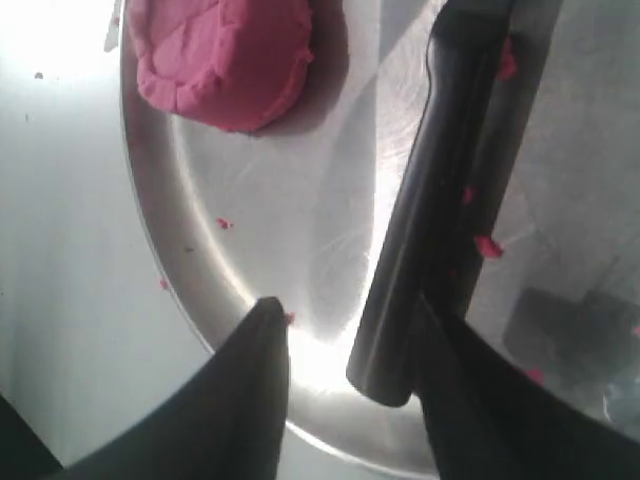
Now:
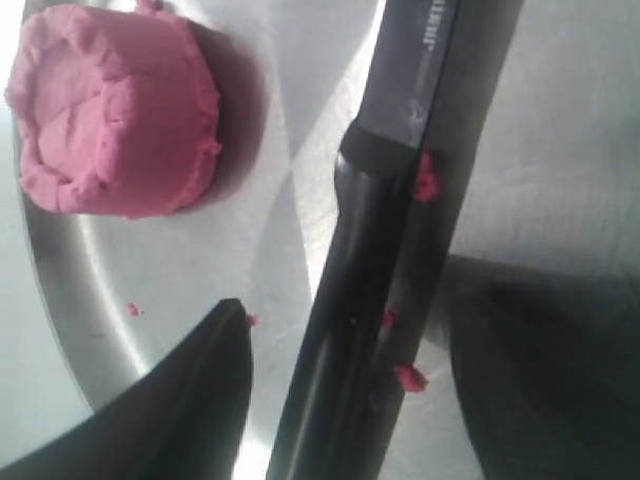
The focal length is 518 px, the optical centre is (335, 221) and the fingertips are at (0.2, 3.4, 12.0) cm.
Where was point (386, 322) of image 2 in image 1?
[467, 197]
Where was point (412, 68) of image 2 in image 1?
out of view
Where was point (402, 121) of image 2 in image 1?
out of view
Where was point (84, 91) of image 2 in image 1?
[200, 5]
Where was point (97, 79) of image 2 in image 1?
out of view
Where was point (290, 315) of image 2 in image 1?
[364, 213]
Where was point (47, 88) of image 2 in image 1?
[165, 6]
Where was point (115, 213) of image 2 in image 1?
[215, 123]
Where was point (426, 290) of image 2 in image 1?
[505, 161]
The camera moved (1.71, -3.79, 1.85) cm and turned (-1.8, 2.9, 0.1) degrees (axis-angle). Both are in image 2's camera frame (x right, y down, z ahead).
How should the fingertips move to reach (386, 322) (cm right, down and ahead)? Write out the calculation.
In image 1: (467, 197)
Lens distortion: small
Without the rotation = (467, 197) rotated by (1.8, -2.9, -0.1) degrees = (440, 181)
Disparity in y = 181 - 322 = -141 px
Pixels from centre = 181 - 221 = -40 px
Depth = (focal length * move down - pixels from centre * move ahead) / disparity = (518 * (-3.79) - (-40) * 1.85) / (-141) = (-1963.22 - (-74)) / (-141) = -1889.22 / (-141) = 13.4 cm
Right of the camera = (x - centre x) * depth / focal length = (386 - 335) * 13.4 / 518 = 1.3 cm
Down from the camera = (y - centre y) * depth / focal length = (322 - 221) * 13.4 / 518 = 2.6 cm
Offset = (right, down, depth) - fingertips = (1.3, 2.6, 13.4) - (0.2, 3.4, 12.0) = (1.1, -0.8, 1.4) cm
Would closing now pinch that exact spot? no
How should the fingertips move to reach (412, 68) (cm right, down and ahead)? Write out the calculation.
In image 1: out of view, so can't triangulate
Estimated depth: about 10.9 cm
Right of the camera = (x - centre x) * depth / focal length = (412 - 335) * 10.9 / 518 = 1.6 cm
Down from the camera = (y - centre y) * depth / focal length = (68 - 221) * 10.9 / 518 = -3.2 cm
Offset = (right, down, depth) - fingertips = (1.6, -3.2, 10.9) - (0.2, 3.4, 12.0) = (1.4, -6.6, -1.1) cm
Would closing now pinch that exact spot? no
